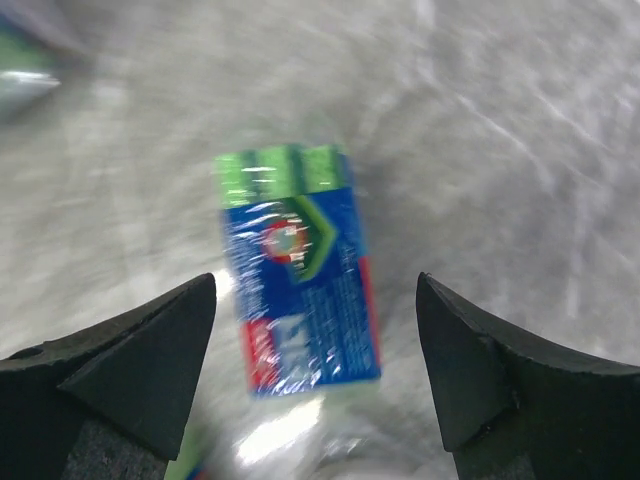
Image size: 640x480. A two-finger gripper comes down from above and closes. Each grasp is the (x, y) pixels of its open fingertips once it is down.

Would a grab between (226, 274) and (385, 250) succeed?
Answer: Yes

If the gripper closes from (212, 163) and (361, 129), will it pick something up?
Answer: No

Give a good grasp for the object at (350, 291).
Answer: [[229, 275], [383, 249]]

